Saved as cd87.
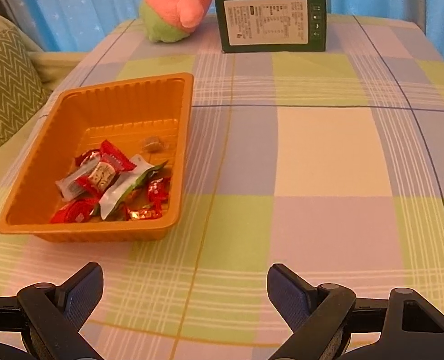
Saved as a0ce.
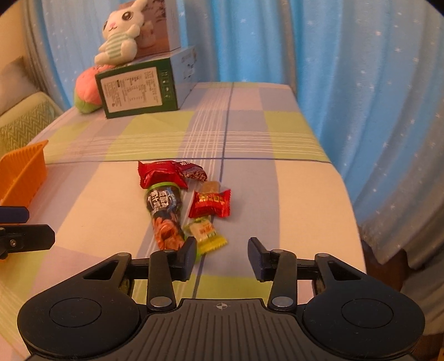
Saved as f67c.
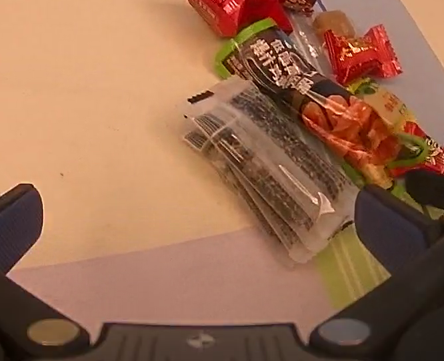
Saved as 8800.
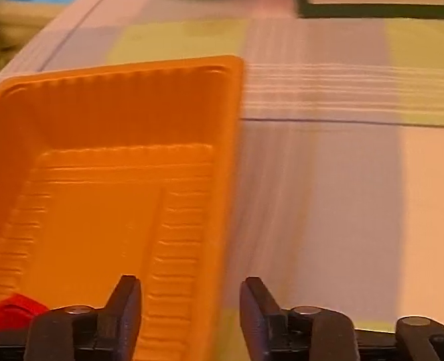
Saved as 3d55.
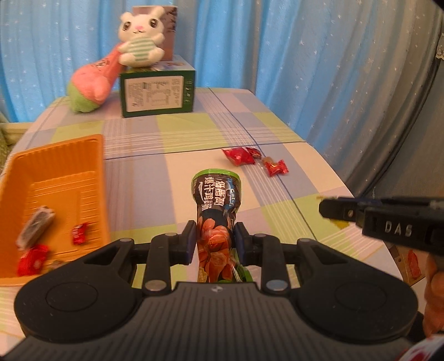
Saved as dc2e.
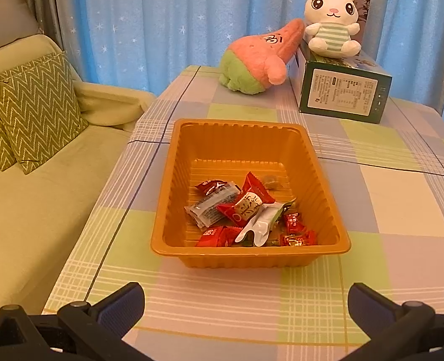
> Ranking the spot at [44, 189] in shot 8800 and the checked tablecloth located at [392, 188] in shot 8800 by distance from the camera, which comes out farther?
spot at [44, 189] in shot 8800
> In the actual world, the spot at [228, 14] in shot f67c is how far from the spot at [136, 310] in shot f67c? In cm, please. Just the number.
14.8
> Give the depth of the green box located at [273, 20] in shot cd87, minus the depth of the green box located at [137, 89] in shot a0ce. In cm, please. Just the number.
17.2
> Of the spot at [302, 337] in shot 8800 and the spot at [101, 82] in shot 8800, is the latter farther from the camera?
Yes
